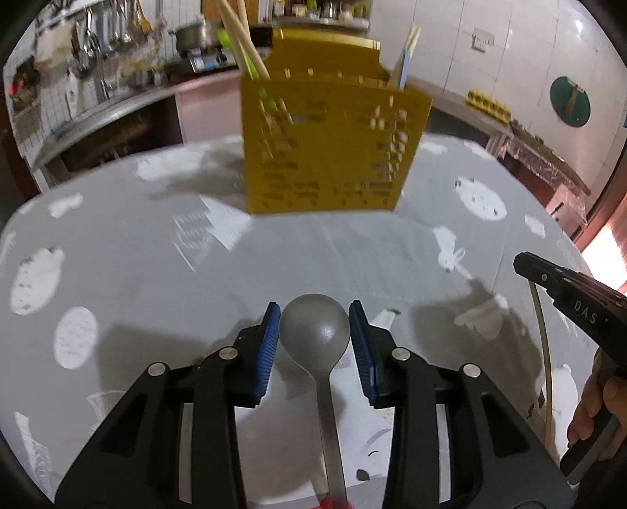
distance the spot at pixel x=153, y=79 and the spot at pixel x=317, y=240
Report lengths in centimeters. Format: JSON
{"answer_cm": 132.9}
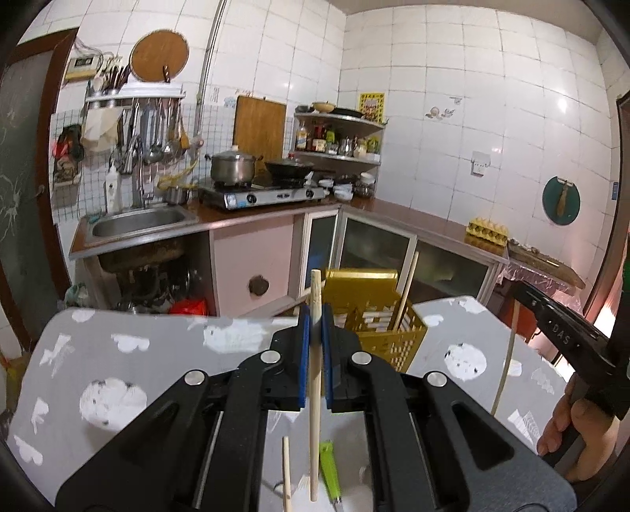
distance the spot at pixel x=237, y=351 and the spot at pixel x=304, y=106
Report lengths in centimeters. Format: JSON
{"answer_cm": 189.1}
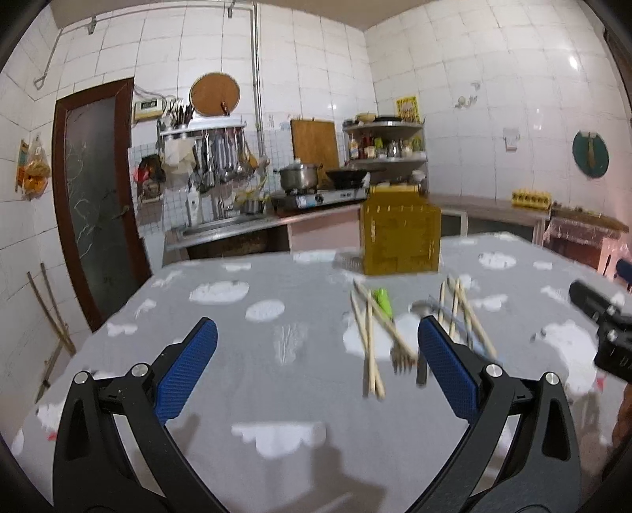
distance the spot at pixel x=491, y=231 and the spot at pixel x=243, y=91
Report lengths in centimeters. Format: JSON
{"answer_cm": 194.0}
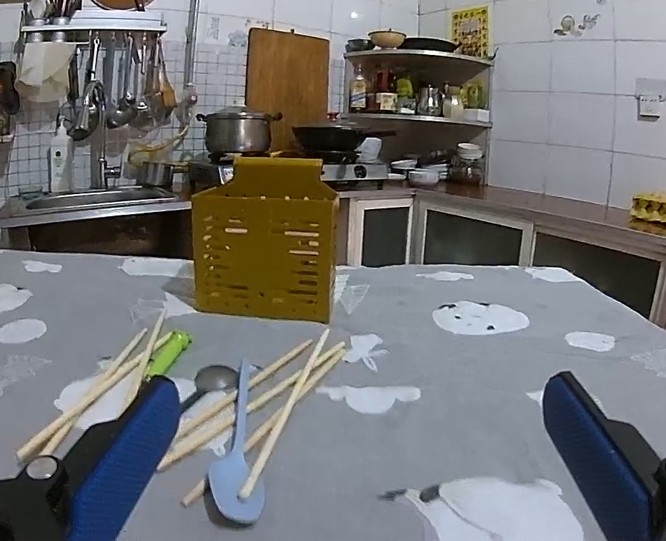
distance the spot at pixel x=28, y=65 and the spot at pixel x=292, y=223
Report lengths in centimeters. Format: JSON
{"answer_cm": 138.4}
